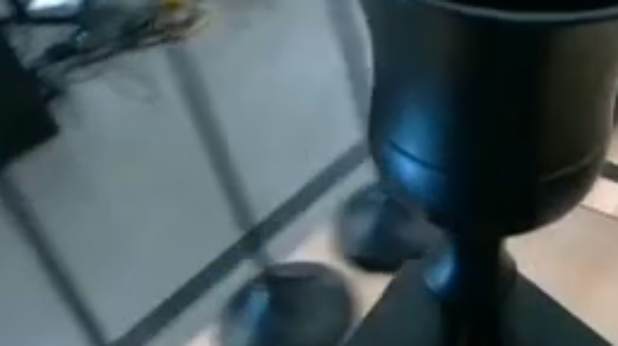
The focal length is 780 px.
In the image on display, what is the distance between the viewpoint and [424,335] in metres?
0.081

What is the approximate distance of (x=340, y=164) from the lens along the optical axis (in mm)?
2141

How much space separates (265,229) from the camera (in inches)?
79.26

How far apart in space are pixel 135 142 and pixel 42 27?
0.942 m

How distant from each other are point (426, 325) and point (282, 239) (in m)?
1.886

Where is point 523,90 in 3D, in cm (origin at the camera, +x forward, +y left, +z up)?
(7.4, -2.1, 0.8)

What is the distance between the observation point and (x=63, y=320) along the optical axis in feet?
6.385

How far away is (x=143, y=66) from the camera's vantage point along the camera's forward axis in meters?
2.897

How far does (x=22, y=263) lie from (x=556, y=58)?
225.5 cm

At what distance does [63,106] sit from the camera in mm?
2811

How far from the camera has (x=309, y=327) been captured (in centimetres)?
36.3

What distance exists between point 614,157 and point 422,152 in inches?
23.67

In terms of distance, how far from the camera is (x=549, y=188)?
0.084 metres

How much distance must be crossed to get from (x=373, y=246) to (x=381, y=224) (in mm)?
12

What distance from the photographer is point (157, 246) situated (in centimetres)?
207.6

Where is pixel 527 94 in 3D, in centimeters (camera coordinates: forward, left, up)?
(7.5, -2.2, 0.8)

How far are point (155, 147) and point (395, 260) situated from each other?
213.1cm

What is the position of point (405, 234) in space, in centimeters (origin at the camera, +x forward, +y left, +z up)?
(38.8, -4.9, -3.0)
